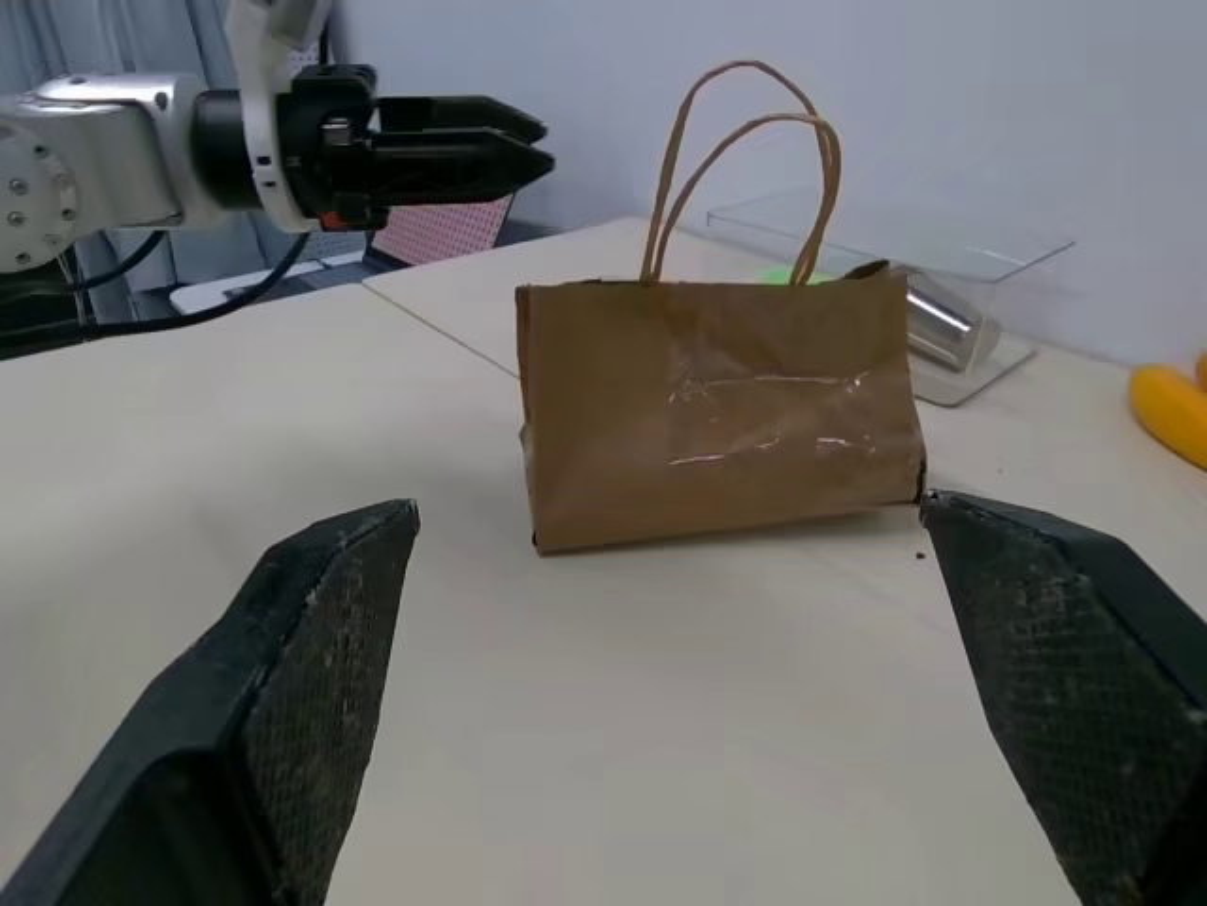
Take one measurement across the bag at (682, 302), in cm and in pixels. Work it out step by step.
Physical size: about 19.9 cm
Opposite edges: (516, 322), (904, 277)
Size in pixels = sqrt((904 - 516)^2 + (322 - 277)^2) = 391 px
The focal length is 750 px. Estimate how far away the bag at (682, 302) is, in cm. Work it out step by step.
Depth = focal length * physical size / size in pixels = 750 * 19.9 / 391 = 38.2 cm
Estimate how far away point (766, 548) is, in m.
0.389
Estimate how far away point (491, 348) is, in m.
0.603
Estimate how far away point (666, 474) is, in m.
0.379
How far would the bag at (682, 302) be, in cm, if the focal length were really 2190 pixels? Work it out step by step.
Depth = focal length * physical size / size in pixels = 2190 * 19.9 / 391 = 111.5 cm
